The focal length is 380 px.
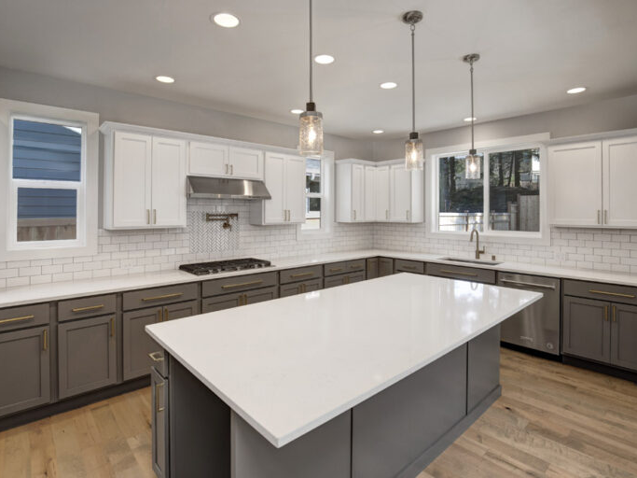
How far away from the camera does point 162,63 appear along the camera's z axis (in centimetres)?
300

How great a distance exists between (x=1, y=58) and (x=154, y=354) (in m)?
2.65

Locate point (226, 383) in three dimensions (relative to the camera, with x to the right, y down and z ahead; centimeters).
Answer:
(-33, 51, 134)

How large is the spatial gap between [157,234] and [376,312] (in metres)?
2.63

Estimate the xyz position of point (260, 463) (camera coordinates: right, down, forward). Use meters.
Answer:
(-0.21, 0.80, 1.34)

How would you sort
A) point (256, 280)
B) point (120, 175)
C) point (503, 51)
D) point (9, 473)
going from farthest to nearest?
point (256, 280)
point (120, 175)
point (503, 51)
point (9, 473)

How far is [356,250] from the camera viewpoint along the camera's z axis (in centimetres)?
599

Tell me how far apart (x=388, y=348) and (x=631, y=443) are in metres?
2.09

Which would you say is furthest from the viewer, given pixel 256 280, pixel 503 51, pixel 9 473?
pixel 256 280

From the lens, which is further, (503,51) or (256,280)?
(256,280)

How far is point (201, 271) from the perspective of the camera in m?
3.71

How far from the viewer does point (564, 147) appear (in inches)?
152

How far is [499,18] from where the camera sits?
2.29 metres

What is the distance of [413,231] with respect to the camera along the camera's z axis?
223 inches

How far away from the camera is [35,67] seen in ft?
10.0

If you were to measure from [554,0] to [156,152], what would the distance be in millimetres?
3267

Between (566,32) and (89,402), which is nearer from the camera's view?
(566,32)

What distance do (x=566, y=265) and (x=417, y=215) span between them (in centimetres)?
195

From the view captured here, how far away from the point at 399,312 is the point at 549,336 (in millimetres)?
2450

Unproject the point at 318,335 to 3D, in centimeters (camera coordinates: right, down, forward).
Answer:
(0, 48, 186)

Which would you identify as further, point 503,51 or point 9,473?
point 503,51

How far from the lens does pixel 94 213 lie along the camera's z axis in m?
3.51

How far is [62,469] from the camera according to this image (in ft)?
7.52
